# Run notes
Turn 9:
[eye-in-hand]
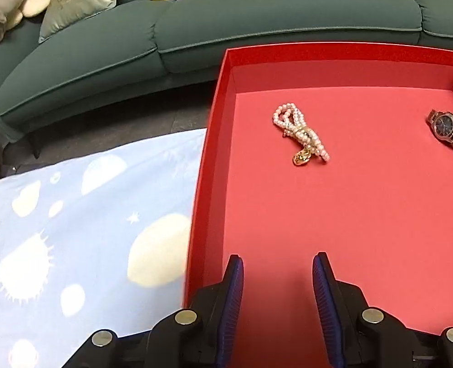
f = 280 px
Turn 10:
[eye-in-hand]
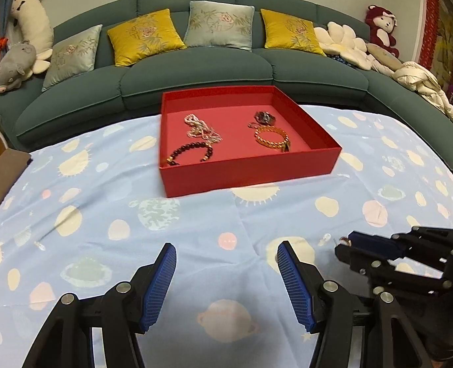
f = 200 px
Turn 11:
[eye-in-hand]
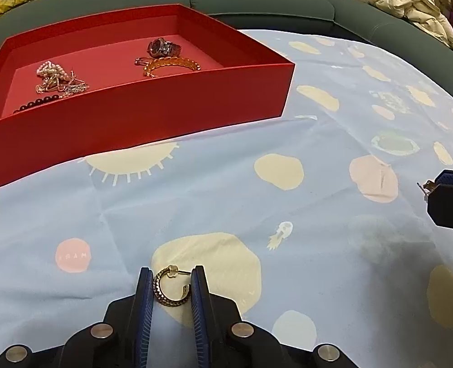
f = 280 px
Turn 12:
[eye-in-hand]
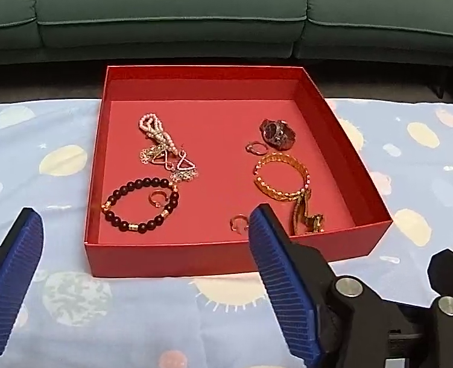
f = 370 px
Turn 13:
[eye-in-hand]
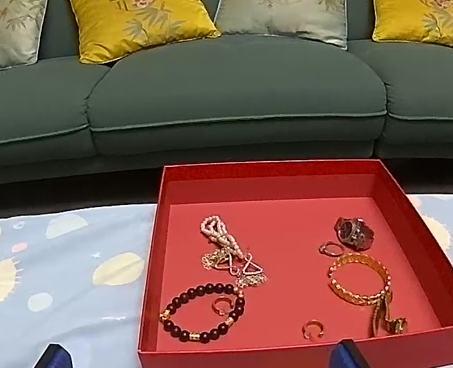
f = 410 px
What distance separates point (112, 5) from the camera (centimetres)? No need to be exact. around 117 cm
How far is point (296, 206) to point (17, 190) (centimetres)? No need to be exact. around 115 cm
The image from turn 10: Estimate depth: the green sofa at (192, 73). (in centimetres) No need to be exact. around 79 cm
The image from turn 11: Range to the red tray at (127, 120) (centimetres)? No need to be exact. around 16 cm
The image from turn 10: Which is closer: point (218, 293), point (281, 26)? point (218, 293)
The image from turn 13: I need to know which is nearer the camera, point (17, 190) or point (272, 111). point (272, 111)
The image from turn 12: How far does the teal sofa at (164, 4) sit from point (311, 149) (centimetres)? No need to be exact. around 61 cm
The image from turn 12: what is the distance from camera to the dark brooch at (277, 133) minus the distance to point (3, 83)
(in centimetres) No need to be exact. around -66 cm
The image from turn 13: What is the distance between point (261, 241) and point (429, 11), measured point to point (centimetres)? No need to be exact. around 119 cm
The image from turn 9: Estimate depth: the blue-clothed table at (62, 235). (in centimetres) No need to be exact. around 20 cm
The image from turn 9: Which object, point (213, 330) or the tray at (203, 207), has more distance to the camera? the tray at (203, 207)
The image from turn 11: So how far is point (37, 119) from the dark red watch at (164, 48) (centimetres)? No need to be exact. around 20 cm
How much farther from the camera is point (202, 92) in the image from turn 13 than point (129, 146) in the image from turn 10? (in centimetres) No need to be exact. 60 cm
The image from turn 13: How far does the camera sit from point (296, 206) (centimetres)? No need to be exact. around 45 cm
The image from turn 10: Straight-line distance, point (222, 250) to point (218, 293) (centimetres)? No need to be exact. around 4 cm
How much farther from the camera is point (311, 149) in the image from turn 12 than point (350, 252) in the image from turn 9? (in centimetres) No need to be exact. 27 cm
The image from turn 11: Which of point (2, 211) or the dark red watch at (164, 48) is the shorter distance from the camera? point (2, 211)
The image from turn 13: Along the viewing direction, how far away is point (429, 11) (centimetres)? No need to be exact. around 117 cm
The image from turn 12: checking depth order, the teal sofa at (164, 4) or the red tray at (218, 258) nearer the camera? the red tray
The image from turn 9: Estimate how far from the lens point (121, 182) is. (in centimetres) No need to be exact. around 22 cm
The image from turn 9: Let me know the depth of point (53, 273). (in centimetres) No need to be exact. around 18 cm
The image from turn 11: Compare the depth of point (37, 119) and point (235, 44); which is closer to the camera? point (37, 119)
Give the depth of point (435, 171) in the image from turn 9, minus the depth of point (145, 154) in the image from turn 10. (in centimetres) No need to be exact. -14 cm
